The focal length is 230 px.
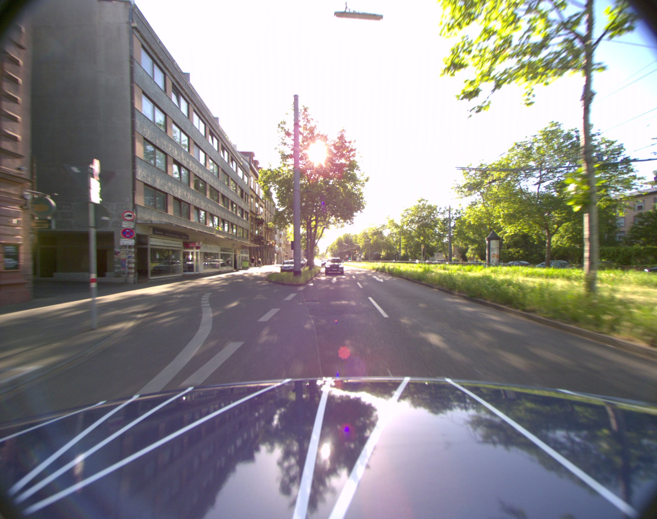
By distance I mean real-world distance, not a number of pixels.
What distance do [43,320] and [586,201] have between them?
555 inches

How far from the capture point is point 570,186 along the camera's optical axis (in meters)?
5.42

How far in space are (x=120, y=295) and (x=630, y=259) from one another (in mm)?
53329

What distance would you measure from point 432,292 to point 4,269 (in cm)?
1452

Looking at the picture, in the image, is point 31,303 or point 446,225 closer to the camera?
point 31,303

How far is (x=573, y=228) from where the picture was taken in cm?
5171

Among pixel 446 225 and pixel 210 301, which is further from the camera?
pixel 446 225

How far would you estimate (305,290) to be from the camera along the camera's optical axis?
12.3 metres

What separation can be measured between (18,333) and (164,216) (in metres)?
12.0

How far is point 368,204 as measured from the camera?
77.2 feet

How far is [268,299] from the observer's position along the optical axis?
953 centimetres

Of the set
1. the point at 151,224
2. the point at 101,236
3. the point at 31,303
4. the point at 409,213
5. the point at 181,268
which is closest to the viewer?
the point at 31,303

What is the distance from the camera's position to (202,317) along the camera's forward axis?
269 inches

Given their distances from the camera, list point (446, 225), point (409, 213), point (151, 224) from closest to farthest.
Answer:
1. point (151, 224)
2. point (446, 225)
3. point (409, 213)

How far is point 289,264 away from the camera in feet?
90.5

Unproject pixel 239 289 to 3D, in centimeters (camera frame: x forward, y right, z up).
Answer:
(1275, -500, -150)

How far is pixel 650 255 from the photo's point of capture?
1140 inches

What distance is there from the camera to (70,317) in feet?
22.5

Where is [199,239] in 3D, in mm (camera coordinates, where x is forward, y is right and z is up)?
(20899, -11764, 2055)

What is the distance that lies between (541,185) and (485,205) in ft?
24.0

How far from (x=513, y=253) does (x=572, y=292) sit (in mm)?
52612

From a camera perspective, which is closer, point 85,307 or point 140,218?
point 85,307

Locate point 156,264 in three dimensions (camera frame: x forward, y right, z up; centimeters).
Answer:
(1986, -1495, -18)
